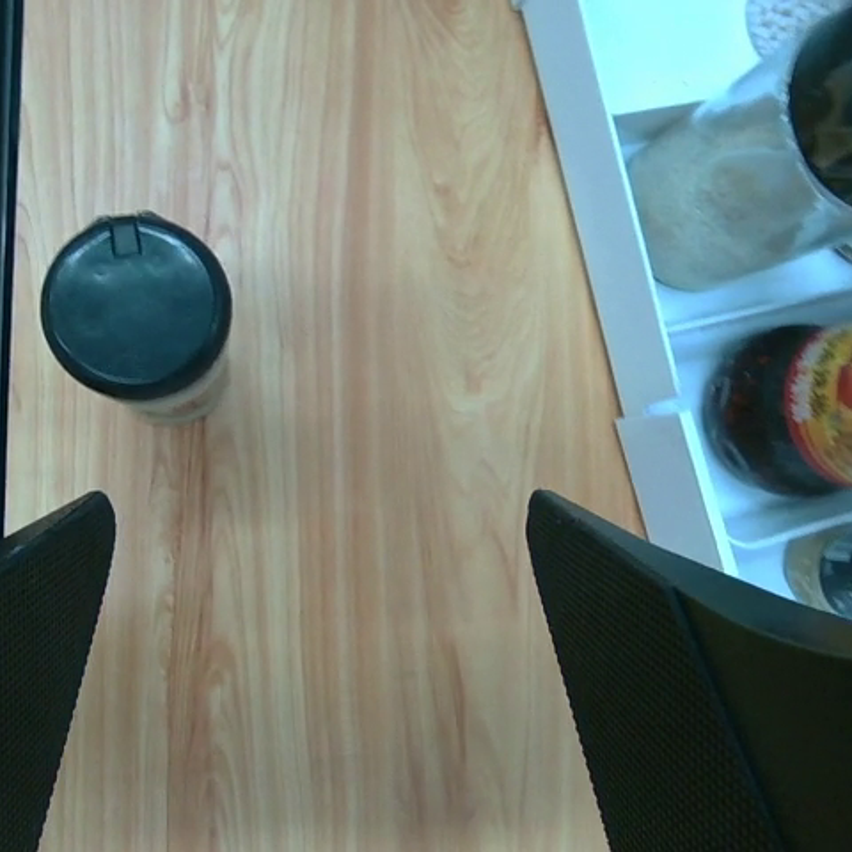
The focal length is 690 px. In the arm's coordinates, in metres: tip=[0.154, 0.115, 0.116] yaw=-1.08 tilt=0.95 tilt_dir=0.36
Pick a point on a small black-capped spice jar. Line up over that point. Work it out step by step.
Small black-capped spice jar: at (134, 291)
Where the gripper would land: (273, 498)
Offset right in the picture ≈ -0.040 m
Offset up in the picture ≈ 0.048 m
Picture right, in the arm's axes = (cos(yaw), sin(yaw)) = (cos(-1.08), sin(-1.08)) = (0.471, -0.882)
Picture up, in the arm's axes = (-sin(yaw), cos(yaw)) = (0.882, 0.471)
Move = offset right × picture right + offset up × picture up = -0.040 × (0.471, -0.882) + 0.048 × (0.882, 0.471) = (0.023, 0.058) m
Goal = tip + move = (0.154, 0.115) + (0.023, 0.058) = (0.177, 0.173) m
Length of the move = √(0.023² + 0.058²) = 0.062 m
Already lined up (within 0.02 m)? 0.062 ≥ 0.02, so no
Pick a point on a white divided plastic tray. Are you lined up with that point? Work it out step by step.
White divided plastic tray: at (623, 66)
Where the gripper would land: (273, 498)
Offset right in the picture ≈ 0.142 m
Offset up in the picture ≈ 0.175 m
Picture right, in the arm's axes = (cos(yaw), sin(yaw)) = (cos(-1.08), sin(-1.08)) = (0.471, -0.882)
Picture up, in the arm's axes = (-sin(yaw), cos(yaw)) = (0.882, 0.471)
Move = offset right × picture right + offset up × picture up = 0.142 × (0.471, -0.882) + 0.175 × (0.882, 0.471) = (0.221, -0.043) m
Goal = tip + move = (0.154, 0.115) + (0.221, -0.043) = (0.375, 0.072) m
Length of the move = √(0.221² + (-0.043)²) = 0.225 m
Lined up (within 0.02 m)? 0.225 ≥ 0.02, so no
